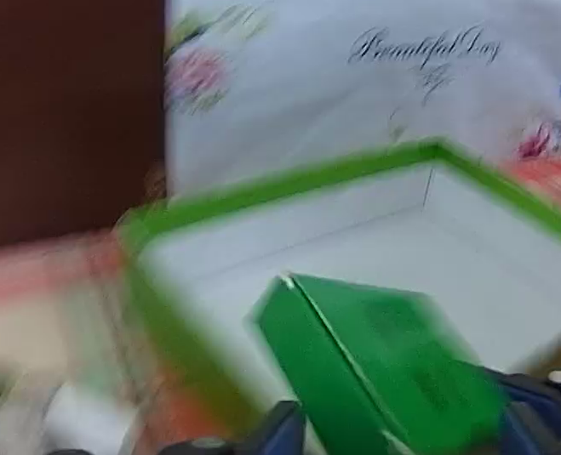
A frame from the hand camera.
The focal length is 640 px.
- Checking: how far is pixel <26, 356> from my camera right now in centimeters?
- ~36.6 centimeters.
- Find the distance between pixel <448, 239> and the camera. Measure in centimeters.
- ~48.5 centimeters.
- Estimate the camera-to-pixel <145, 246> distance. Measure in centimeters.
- ~39.3 centimeters.
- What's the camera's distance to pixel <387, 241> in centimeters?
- ~48.6 centimeters.
